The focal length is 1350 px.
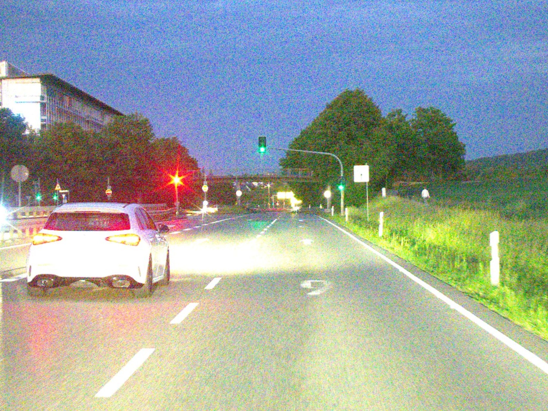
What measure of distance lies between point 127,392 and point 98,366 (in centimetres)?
165

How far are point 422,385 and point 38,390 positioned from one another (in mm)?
3088

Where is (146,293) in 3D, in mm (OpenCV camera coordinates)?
(-1773, 1224, 18937)

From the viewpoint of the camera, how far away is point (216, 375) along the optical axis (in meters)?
11.6

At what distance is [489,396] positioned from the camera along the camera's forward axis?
34.2 feet

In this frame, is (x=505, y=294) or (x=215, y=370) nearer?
(x=215, y=370)

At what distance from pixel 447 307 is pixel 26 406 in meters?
10.0

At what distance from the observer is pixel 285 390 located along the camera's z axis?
1069 cm

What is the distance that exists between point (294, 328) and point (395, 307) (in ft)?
10.5

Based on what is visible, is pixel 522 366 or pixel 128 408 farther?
pixel 522 366

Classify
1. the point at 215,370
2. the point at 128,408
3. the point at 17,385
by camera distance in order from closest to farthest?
1. the point at 128,408
2. the point at 17,385
3. the point at 215,370

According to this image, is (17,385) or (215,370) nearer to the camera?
(17,385)

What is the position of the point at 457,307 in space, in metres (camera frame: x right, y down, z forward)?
(2.57, 1.42, 18.91)

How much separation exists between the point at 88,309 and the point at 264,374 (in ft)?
23.5

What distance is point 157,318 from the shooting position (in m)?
17.1

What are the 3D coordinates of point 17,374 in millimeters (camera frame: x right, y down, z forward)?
(-2186, 1437, 11611)

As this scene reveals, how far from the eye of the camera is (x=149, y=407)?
994cm

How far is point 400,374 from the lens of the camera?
1168 centimetres

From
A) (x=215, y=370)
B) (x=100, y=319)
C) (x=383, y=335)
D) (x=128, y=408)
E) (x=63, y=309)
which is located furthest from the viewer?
(x=63, y=309)

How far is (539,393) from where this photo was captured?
10.6 metres

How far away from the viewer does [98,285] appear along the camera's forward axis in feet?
61.0

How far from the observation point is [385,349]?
13583mm

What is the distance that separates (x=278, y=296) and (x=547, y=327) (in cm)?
620
